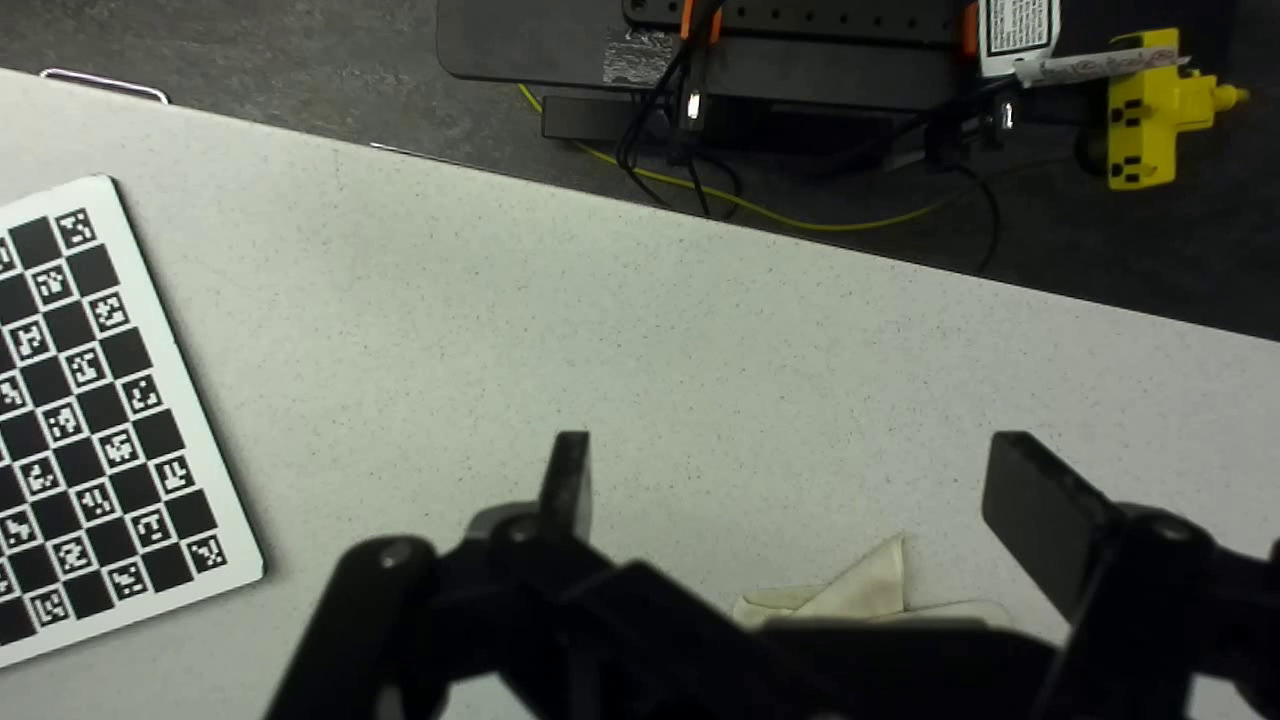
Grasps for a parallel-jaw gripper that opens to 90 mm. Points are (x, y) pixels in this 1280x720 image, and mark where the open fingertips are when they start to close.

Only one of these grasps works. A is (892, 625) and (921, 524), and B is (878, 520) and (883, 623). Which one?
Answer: B

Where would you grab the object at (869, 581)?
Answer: [[866, 519], [880, 631]]

